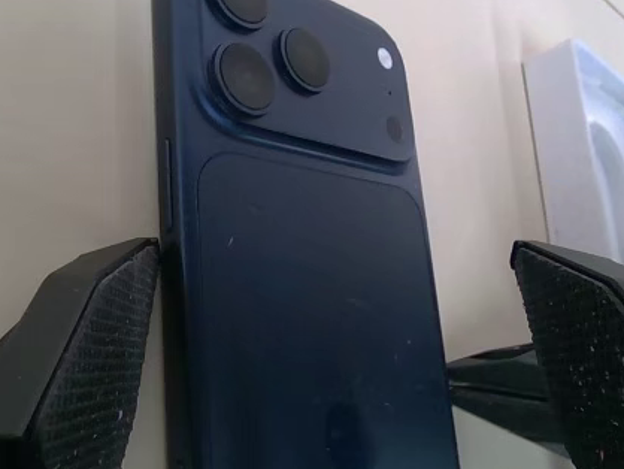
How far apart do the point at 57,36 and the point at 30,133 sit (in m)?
0.020

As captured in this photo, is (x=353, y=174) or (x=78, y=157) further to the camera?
(x=353, y=174)

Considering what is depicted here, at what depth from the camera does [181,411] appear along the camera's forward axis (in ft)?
0.311

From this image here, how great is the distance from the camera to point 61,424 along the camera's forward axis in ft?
0.203

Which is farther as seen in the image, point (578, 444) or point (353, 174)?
point (353, 174)

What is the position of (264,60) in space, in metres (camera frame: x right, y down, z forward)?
(-0.010, -0.036, 0.119)

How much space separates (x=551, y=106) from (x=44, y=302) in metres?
0.221

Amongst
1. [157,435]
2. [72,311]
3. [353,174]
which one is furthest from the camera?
[353,174]

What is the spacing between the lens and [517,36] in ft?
0.834

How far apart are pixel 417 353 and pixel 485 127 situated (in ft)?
0.358

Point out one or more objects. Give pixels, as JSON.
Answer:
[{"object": "phone", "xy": [314, 336]}]

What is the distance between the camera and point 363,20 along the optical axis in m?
0.153

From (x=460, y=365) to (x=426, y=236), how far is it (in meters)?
0.034

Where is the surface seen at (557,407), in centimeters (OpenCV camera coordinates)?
(3.8, 2.6, 9.2)

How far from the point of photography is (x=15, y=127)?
0.093 metres

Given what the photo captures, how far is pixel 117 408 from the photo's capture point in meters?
0.078

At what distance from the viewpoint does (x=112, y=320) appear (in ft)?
0.253

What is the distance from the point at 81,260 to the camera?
82 millimetres
